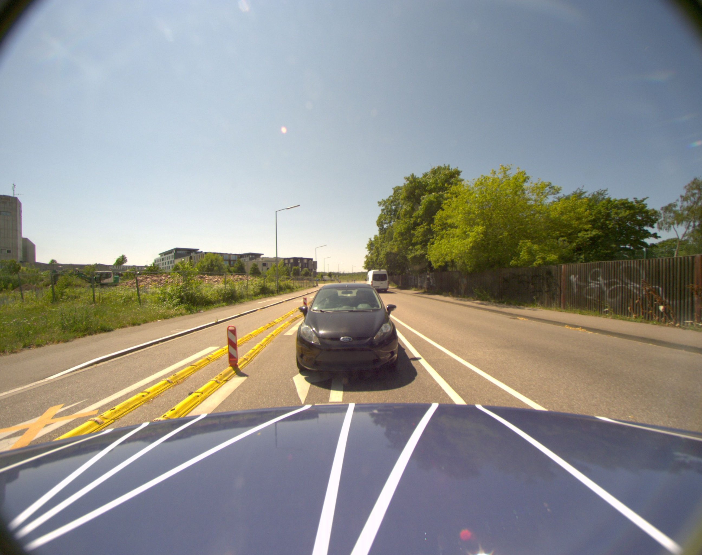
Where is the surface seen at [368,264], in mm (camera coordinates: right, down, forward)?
(4390, -4223, 66274)

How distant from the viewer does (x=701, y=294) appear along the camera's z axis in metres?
6.56

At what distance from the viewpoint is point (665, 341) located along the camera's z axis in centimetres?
622

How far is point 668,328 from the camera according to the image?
7.38 m

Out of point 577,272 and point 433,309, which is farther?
point 433,309

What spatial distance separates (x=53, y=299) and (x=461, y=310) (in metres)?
23.9

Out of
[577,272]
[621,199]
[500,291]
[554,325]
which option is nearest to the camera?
[554,325]

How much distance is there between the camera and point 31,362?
5.20 m

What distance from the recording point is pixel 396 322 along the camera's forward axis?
939cm

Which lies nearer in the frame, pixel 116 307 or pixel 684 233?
pixel 116 307

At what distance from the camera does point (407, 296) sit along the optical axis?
2248 cm

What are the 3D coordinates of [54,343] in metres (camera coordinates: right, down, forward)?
(-7.42, 1.57, 6.14)

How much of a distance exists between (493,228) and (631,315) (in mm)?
9264

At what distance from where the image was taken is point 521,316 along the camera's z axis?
10.4 meters

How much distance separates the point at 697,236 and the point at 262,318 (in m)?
75.2

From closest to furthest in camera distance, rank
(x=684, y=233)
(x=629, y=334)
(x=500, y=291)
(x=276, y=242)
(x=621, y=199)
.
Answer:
(x=629, y=334), (x=500, y=291), (x=276, y=242), (x=621, y=199), (x=684, y=233)

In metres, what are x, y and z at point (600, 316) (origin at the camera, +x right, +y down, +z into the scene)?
(9.38, 1.37, 9.32)

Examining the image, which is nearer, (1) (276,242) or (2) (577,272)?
(2) (577,272)

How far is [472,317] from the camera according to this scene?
1091cm

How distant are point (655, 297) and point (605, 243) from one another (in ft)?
172

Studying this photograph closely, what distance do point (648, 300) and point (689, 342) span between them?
2.20 m

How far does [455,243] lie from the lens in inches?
633

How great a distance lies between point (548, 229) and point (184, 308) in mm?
20445
